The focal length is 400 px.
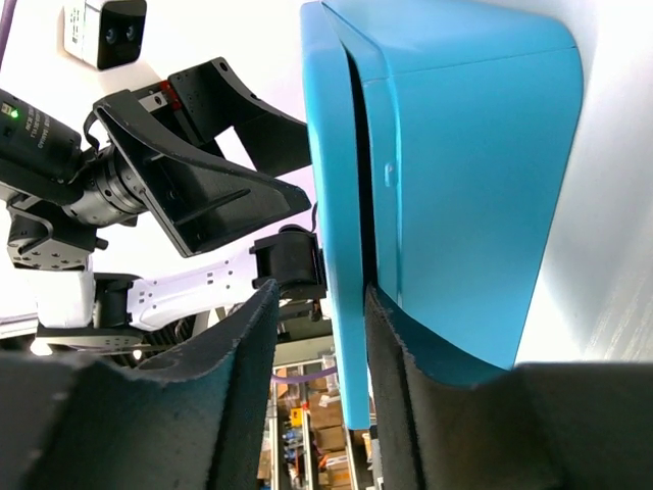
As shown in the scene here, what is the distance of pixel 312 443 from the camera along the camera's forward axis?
3582mm

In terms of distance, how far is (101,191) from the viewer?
11.48 inches

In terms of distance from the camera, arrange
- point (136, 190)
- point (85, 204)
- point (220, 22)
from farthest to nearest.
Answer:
point (220, 22) > point (85, 204) > point (136, 190)

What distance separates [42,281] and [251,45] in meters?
0.481

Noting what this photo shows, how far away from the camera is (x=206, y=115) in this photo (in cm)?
29.4

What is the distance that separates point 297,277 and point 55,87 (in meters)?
0.506

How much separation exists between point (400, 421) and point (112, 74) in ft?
0.908

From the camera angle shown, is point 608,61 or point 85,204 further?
point 85,204

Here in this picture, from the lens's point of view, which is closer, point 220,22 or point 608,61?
point 608,61

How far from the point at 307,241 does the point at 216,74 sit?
0.259 m

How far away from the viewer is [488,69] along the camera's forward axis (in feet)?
0.359

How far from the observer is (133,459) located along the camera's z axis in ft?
0.150

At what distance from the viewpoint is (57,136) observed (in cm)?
26.3

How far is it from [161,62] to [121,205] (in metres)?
0.475

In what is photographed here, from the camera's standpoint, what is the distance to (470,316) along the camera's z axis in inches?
6.33

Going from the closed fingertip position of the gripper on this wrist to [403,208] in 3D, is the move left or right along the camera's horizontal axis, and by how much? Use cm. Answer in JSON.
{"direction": "right", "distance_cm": 2.7}

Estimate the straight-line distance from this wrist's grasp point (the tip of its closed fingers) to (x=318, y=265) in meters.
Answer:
0.367

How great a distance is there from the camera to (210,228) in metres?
0.248

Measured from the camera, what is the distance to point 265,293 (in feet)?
0.443

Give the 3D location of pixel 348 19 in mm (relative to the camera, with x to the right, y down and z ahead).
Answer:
(7, -81, 143)

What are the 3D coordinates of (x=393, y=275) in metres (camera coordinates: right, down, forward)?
(0.023, 0.011, 0.143)

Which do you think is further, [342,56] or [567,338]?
[567,338]

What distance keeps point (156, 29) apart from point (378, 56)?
666 millimetres

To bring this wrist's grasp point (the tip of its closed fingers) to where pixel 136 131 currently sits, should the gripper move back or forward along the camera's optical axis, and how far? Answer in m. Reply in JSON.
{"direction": "forward", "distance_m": 0.061}

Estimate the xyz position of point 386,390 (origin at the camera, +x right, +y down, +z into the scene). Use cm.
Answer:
(1.4, 3.4, 9.4)

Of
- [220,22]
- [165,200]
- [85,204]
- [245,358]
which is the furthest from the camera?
[220,22]

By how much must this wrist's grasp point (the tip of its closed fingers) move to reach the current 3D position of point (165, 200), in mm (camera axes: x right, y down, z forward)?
(-92, -44, 83)
